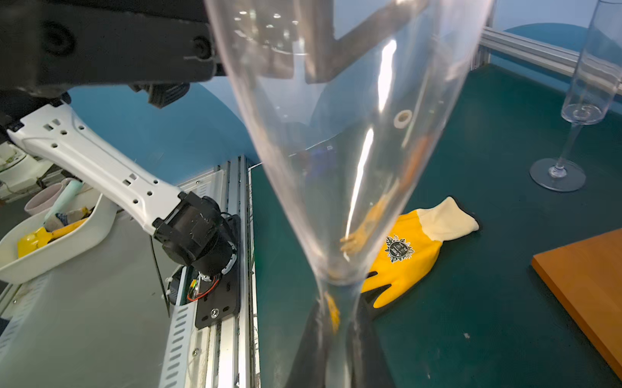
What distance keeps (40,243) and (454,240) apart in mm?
906

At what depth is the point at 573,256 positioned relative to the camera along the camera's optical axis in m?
0.301

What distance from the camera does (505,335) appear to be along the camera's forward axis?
297mm

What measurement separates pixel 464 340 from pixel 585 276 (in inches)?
6.16

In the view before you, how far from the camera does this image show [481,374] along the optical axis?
0.285 meters

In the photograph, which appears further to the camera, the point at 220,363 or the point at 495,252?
the point at 220,363

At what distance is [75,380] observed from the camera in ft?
1.503

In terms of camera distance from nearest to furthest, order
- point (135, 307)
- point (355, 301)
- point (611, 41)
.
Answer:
point (355, 301) < point (611, 41) < point (135, 307)

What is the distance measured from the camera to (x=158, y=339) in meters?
0.455

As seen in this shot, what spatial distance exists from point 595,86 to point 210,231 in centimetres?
54.8

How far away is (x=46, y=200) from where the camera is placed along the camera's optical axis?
0.730 metres

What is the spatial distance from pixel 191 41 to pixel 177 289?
0.518 metres

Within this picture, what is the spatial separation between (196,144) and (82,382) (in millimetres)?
472

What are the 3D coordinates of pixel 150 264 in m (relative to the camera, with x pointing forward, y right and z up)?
(0.577, -0.330, -0.132)

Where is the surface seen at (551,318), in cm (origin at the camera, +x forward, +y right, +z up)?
(29.0, 28.0, -13.4)

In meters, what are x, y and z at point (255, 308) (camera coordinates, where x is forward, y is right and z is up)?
(0.434, -0.086, -0.166)

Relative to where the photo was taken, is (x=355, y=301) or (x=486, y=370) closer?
(x=355, y=301)

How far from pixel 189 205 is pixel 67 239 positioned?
43.8cm

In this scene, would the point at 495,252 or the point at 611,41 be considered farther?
the point at 495,252

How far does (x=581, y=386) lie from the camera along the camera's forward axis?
0.823ft

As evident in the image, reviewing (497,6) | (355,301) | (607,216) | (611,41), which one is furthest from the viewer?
(497,6)

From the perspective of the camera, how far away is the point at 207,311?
1.476 ft

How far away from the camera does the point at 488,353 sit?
29.3cm
